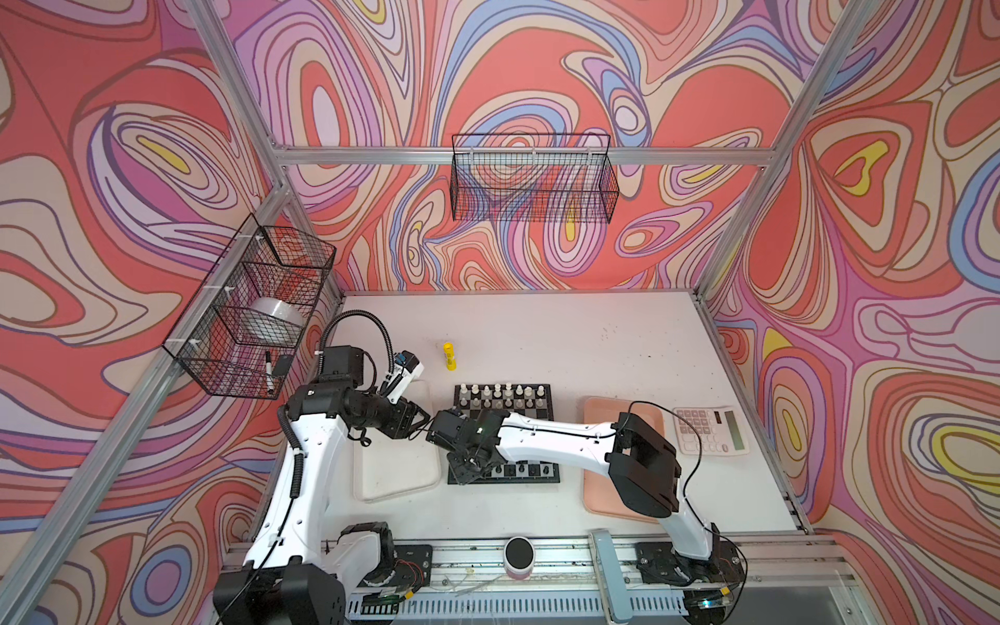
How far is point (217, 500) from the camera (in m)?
0.75
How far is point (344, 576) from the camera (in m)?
0.51
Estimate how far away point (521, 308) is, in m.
1.26
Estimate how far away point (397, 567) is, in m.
0.74
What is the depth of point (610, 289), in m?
1.28
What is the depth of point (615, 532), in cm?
78.8
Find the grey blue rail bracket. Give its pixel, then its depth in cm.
(609, 577), 69.0 cm
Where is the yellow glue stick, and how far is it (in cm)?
(448, 347), 98.9 cm
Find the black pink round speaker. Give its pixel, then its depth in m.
(519, 553), 0.718 m
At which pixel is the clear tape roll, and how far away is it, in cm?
(286, 311), 74.6 cm
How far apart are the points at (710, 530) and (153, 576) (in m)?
0.90
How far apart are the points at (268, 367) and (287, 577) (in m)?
0.47
